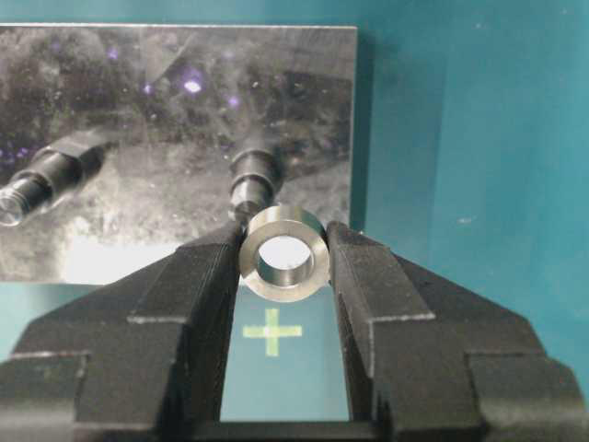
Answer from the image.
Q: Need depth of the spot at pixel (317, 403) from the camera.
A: The range from the camera to the spot at pixel (317, 403) is 294 mm.
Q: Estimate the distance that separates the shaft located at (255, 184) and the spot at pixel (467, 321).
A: Straight-line distance, the shaft located at (255, 184) to the spot at pixel (467, 321): 105 mm.
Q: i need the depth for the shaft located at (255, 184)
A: The camera is separated from the shaft located at (255, 184) by 184 mm.
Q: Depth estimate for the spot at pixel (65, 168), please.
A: The distance from the camera to the spot at pixel (65, 168) is 202 mm.
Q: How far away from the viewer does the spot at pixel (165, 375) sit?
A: The spot at pixel (165, 375) is at a depth of 82 mm.
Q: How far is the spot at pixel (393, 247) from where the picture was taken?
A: The range from the camera to the spot at pixel (393, 247) is 264 mm.
